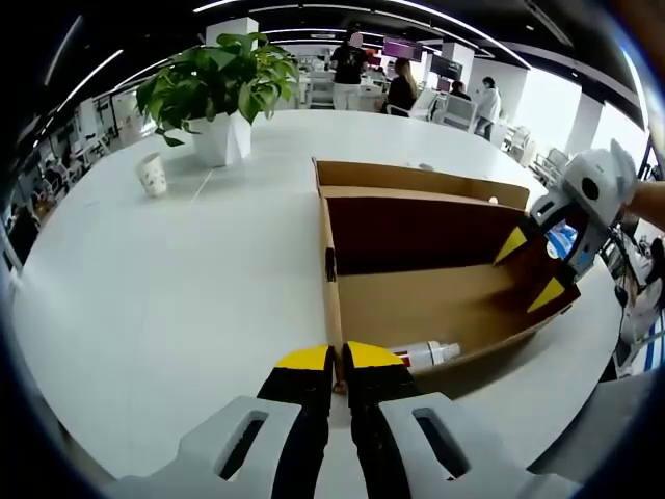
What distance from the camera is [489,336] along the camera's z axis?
0.195 m

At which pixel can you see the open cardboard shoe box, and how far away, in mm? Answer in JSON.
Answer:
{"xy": [436, 303], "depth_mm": 227}

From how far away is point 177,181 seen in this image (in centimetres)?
38.8

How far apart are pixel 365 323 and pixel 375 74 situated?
3873 millimetres

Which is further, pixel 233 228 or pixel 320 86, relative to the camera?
pixel 320 86

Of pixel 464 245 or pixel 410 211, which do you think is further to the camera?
pixel 464 245

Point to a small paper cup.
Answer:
[152,174]

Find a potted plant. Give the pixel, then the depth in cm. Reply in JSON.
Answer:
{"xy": [217, 87], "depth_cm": 26.6}

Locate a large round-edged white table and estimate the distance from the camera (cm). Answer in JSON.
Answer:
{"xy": [157, 303], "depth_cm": 19.5}

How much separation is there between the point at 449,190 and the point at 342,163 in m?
0.209

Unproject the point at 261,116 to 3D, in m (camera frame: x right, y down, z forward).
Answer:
(-0.326, -0.543, 0.749)

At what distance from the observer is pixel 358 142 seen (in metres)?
0.550

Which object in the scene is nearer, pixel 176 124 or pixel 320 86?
pixel 176 124

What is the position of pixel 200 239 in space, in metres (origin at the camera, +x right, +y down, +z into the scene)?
(-0.204, -0.012, 0.272)

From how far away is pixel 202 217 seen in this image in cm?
30.4

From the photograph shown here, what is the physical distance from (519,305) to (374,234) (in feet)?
0.771

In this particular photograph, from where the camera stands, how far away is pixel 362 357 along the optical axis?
94 millimetres

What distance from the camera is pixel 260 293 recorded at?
0.734 ft

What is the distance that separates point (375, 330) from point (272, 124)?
2.453 feet

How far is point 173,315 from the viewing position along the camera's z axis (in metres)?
0.188

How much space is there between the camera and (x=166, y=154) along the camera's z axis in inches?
20.29
